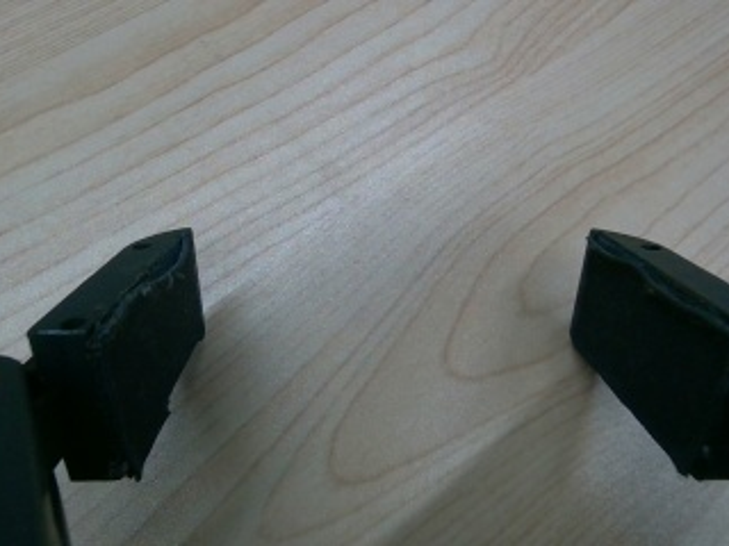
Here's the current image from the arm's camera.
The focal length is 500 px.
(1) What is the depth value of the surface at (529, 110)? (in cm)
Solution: 12.8 centimeters
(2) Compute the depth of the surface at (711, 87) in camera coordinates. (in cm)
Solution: 13.2 centimeters
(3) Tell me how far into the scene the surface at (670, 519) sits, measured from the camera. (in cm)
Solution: 8.9 centimeters
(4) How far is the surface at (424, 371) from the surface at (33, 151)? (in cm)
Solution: 10.8 centimeters
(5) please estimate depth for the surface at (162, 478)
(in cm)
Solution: 9.0 centimeters
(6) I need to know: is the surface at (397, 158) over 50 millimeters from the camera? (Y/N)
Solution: Y
